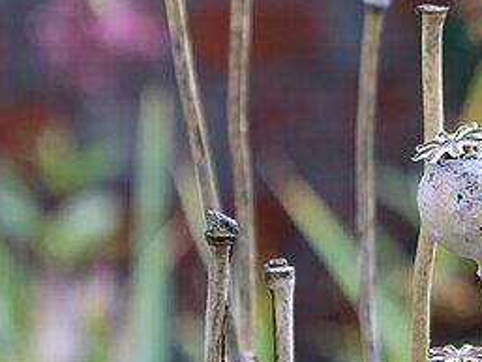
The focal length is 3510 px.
1. How long is it, the blurred purple flower located at (94, 34)?
[A] 0.34 m
[B] 0.16 m
[C] 0.07 m
[D] 0.03 m
C
2. what is distance of the blurred purple flower located at (94, 34) to the camera
[A] 2.00 m
[B] 3.05 m
A
